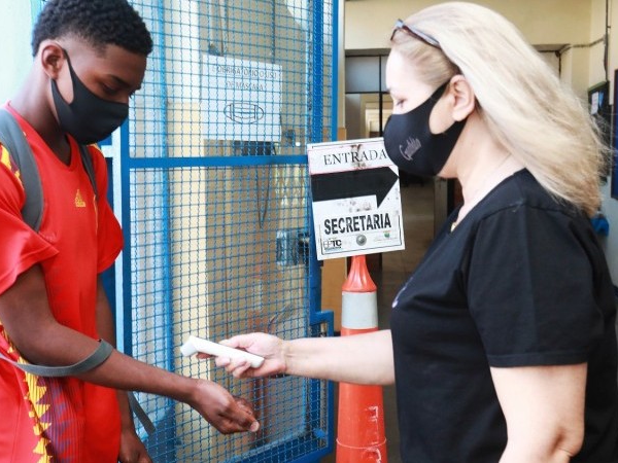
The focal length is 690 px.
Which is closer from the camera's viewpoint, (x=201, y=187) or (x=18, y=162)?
(x=18, y=162)

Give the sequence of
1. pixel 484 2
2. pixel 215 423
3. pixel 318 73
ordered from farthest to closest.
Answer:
1. pixel 484 2
2. pixel 318 73
3. pixel 215 423

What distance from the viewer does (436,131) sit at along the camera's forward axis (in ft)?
4.69

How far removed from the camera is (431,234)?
1551cm

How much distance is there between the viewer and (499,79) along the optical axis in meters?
1.27

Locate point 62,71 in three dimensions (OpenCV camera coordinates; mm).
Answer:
(-561, -364, 1566)

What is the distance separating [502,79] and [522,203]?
0.77 ft

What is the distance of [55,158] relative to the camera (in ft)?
5.18

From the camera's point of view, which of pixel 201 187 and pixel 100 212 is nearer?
pixel 100 212

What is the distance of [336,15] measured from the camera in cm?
315

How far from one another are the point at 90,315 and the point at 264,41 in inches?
65.6

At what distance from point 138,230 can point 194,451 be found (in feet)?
3.14

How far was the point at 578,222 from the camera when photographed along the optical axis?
1233 mm

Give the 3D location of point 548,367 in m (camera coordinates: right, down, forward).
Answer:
(0.40, 0.23, 1.17)

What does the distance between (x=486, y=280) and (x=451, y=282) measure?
0.31 ft

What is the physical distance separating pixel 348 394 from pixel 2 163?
2.21 meters

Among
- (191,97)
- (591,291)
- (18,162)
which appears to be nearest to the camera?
(591,291)

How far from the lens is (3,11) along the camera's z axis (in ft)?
8.26

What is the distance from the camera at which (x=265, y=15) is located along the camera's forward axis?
117 inches

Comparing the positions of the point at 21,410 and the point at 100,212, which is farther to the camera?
the point at 100,212

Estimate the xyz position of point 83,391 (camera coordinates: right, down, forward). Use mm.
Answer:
(-544, 387, 1665)

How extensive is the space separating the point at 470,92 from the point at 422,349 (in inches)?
19.9

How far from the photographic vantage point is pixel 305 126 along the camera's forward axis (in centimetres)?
315
